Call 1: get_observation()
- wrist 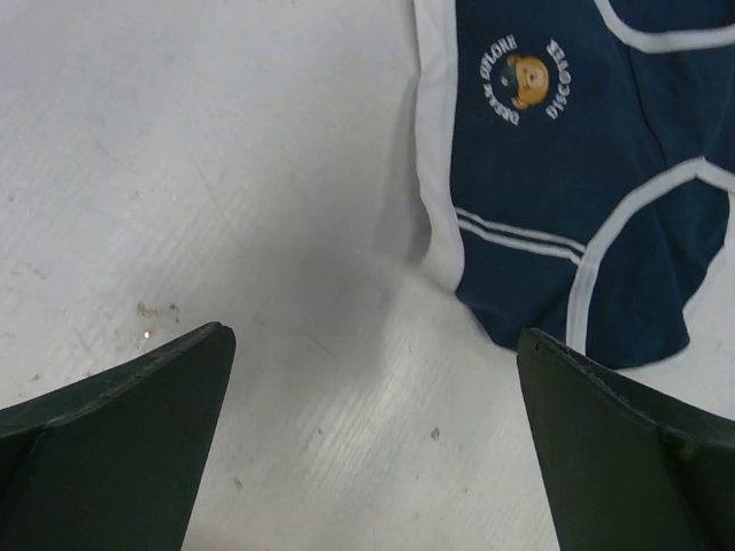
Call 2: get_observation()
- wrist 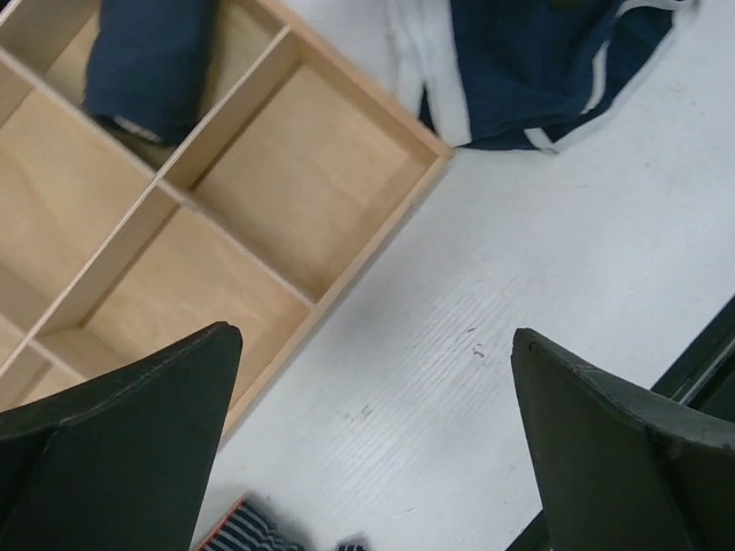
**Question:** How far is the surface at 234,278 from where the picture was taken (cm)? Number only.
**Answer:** 31.7

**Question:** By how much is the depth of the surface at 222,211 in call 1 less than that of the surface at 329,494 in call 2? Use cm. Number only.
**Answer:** 13.2

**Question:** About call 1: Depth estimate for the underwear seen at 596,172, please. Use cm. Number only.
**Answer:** 21.8

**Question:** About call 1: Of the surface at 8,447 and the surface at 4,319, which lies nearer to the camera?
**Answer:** surface at 8,447

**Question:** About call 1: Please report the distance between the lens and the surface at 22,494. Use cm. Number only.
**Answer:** 6.8

